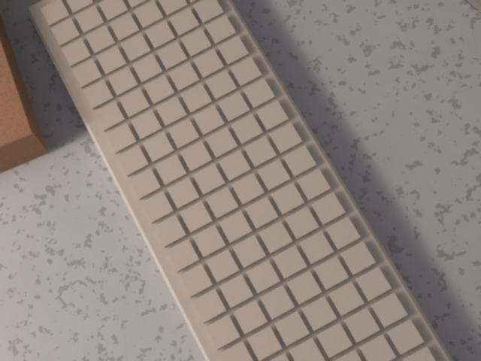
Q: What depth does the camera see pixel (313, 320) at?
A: Approximately 67.1 centimetres.
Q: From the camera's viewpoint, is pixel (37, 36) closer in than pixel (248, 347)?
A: No.
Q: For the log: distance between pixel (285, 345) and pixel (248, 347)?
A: Approximately 2.3 centimetres.
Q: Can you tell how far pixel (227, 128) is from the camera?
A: Approximately 72.8 centimetres.
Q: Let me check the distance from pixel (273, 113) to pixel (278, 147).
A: Approximately 2.5 centimetres.
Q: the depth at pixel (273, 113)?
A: Approximately 72.7 centimetres.
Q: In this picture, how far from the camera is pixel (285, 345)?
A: Approximately 67.1 centimetres.
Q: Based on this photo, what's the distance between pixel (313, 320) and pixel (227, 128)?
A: Approximately 14.2 centimetres.
